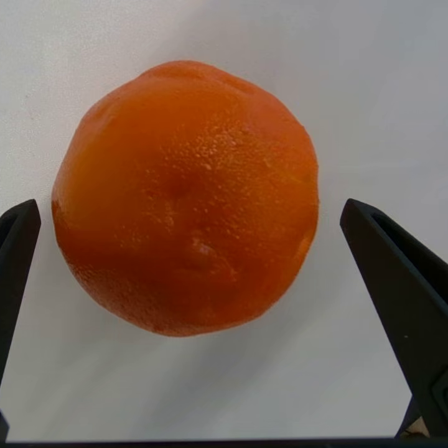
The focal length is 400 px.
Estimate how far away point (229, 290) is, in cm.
8.9
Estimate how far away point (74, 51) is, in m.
0.136
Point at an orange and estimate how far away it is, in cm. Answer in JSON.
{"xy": [186, 188], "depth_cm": 8.2}
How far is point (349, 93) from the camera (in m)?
0.149
